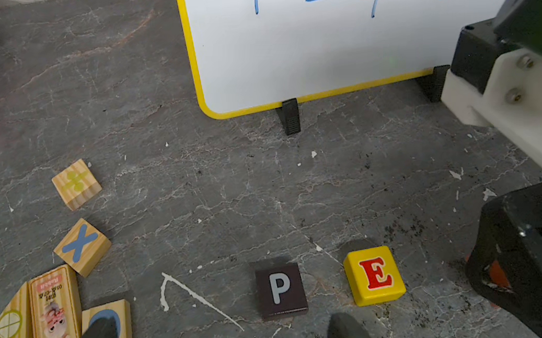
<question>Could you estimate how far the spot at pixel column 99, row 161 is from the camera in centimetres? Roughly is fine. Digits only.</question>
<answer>30</answer>
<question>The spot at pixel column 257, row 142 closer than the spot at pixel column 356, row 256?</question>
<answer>no</answer>
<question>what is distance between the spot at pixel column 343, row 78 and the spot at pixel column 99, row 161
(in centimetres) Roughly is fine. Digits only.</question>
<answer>23</answer>
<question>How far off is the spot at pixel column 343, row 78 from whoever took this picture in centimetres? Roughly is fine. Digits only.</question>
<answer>32</answer>
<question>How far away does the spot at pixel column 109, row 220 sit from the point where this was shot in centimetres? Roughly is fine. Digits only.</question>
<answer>28</answer>
